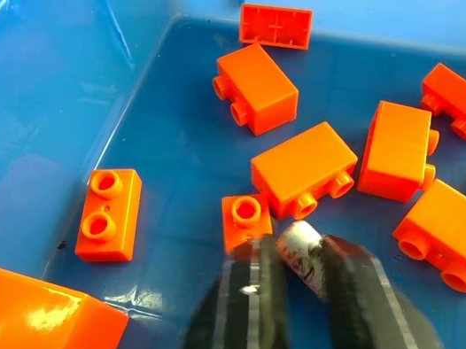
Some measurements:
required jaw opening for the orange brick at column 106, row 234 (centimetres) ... 1.7
